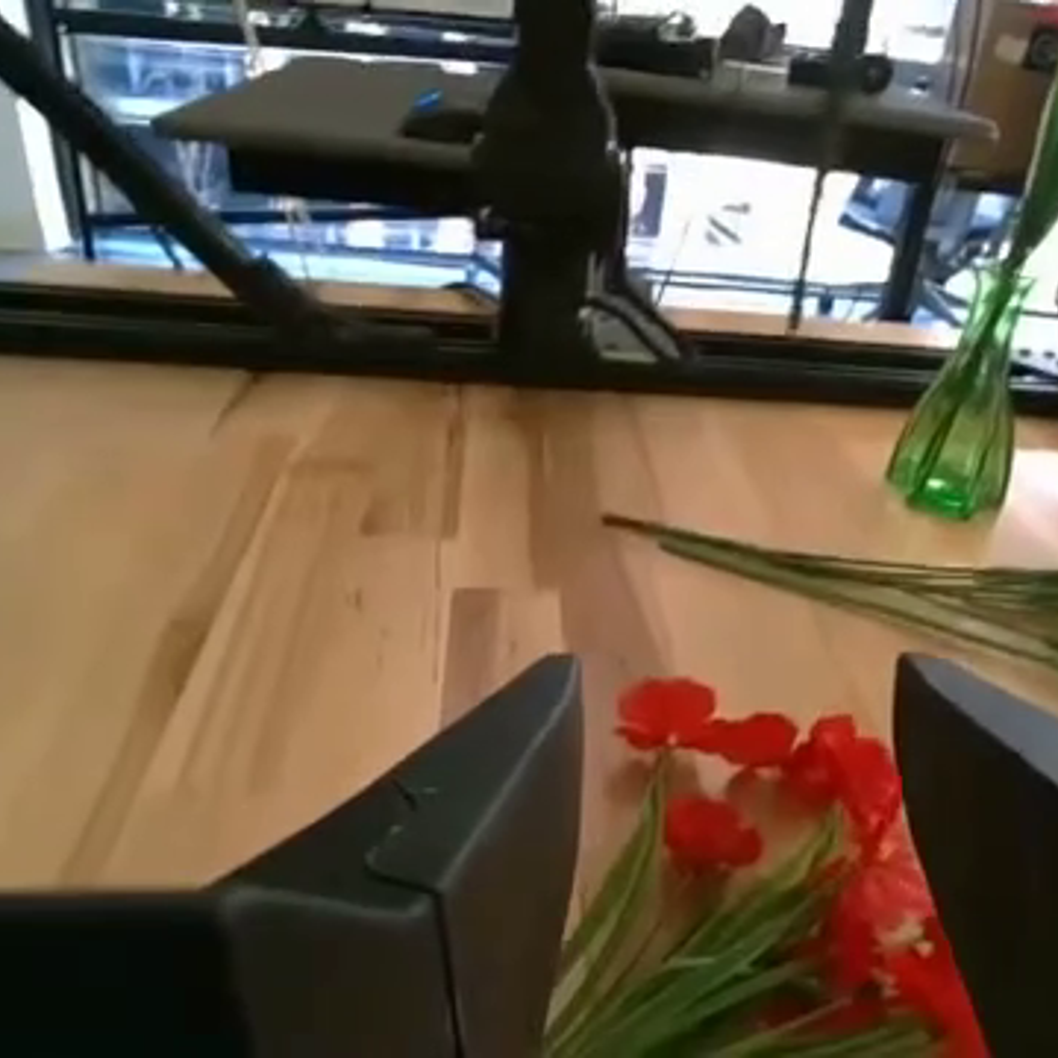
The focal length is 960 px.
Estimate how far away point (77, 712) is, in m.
0.309
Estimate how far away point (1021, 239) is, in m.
0.449
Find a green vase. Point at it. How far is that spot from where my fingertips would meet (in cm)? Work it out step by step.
Where the fingertips would meet: pixel (754, 691), depth ≈ 10.9 cm
Green vase: pixel (947, 471), depth ≈ 50.4 cm
Ahead = object depth - fingertip depth = 50.4 - 10.9 = 39.5 cm
Right of the fingertips ≈ 14.1 cm
Down from the fingertips ≈ -4.9 cm
Distance = √(ahead² + right² + down²) = √(39.5² + 14.1² + (-4.9)²) = 42.2 cm
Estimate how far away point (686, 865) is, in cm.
27.4
